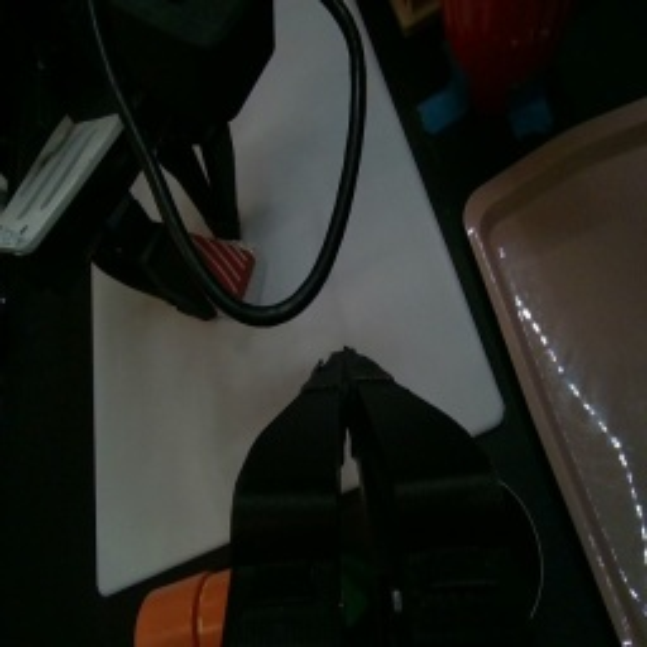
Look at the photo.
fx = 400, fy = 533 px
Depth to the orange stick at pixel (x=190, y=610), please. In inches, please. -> About 8.7in
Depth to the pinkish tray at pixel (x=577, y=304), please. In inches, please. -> About 9.1in
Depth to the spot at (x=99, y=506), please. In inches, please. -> About 11.3in
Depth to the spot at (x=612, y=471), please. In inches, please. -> About 8.0in
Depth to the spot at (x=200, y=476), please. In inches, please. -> About 10.6in
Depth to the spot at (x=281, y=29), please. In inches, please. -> About 14.4in
